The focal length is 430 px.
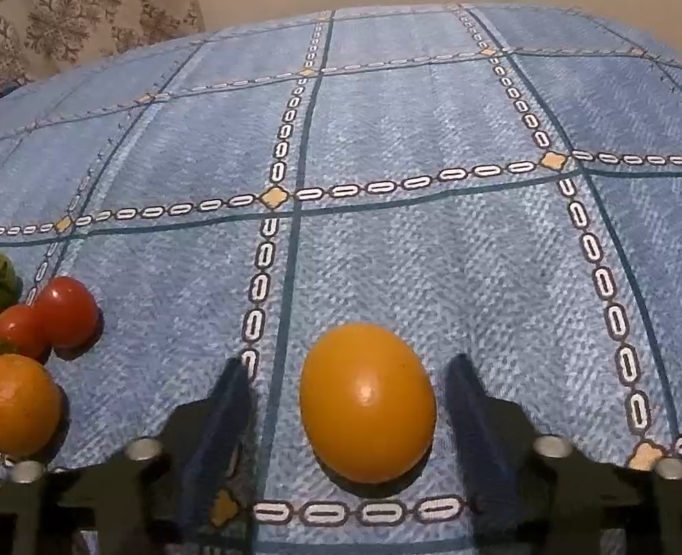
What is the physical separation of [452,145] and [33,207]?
0.251 m

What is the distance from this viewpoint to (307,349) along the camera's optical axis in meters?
0.141

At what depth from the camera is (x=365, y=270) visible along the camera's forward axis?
6.19 inches

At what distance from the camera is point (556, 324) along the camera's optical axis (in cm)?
12.8

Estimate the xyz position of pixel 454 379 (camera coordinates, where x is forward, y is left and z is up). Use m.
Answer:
(0.109, -0.030, -0.027)

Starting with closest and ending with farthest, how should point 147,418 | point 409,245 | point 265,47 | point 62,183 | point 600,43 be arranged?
point 147,418
point 409,245
point 62,183
point 600,43
point 265,47

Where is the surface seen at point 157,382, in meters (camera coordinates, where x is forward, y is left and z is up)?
(0.139, 0.066, -0.038)

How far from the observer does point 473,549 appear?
94mm

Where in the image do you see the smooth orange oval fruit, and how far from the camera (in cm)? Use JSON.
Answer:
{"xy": [367, 402], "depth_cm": 9.7}

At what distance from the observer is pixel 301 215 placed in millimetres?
180

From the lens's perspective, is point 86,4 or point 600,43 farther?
point 86,4

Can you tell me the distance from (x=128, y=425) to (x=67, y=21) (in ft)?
2.351

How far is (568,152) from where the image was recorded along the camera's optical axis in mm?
172

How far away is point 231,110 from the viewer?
0.807 feet

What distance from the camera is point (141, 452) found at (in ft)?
0.244

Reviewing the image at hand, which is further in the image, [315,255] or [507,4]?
[507,4]

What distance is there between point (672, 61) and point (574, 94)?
0.152 metres

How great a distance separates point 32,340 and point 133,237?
0.070 metres
